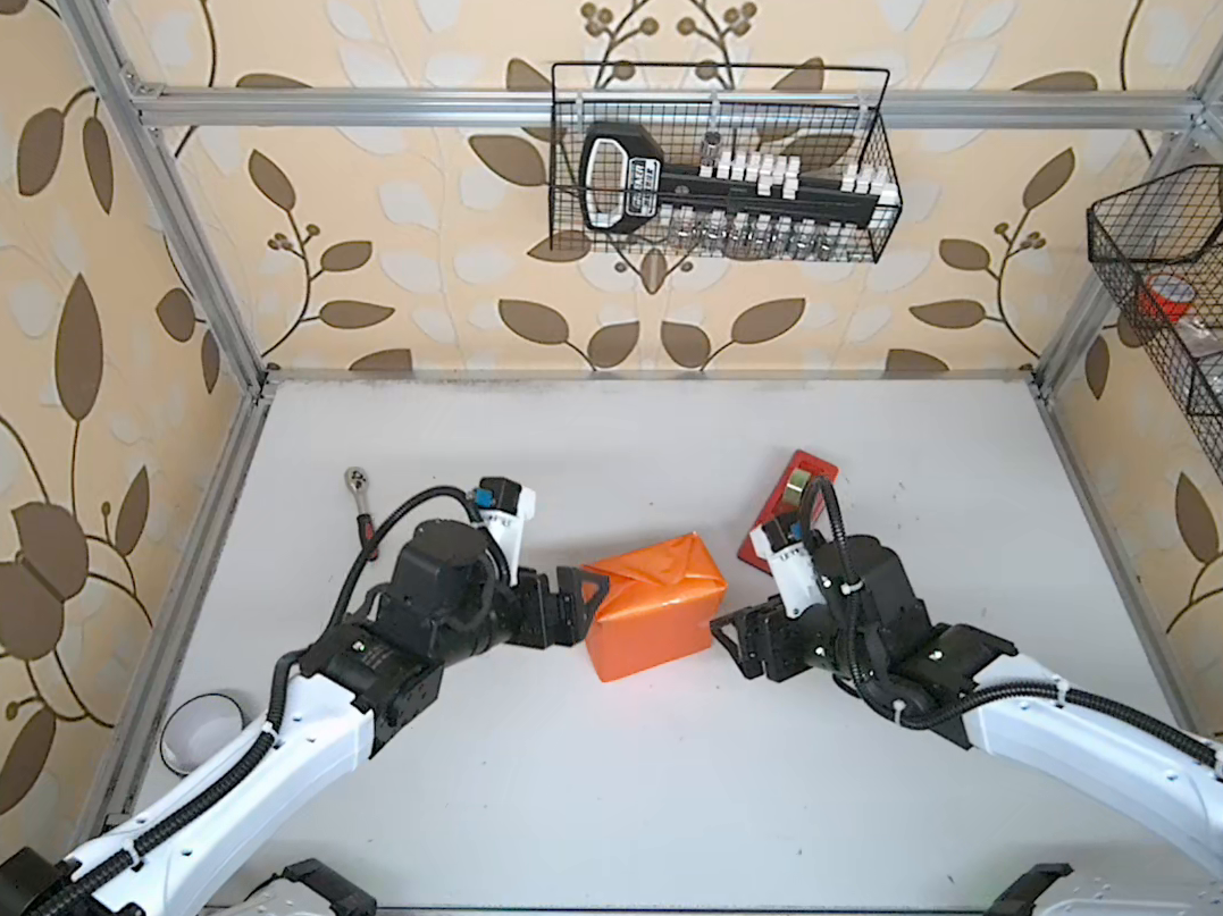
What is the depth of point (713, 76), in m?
0.92
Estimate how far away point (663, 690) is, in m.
0.93
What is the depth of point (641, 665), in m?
0.94
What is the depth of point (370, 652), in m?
0.60
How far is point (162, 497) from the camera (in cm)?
102.8
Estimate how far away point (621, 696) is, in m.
0.92
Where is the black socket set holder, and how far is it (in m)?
(623, 178), 0.852 m
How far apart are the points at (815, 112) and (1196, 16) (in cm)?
39.6
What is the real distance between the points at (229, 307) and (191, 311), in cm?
5.2
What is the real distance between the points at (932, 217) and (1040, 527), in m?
0.42
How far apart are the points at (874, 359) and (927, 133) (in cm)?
34.7
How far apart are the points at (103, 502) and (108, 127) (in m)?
0.42
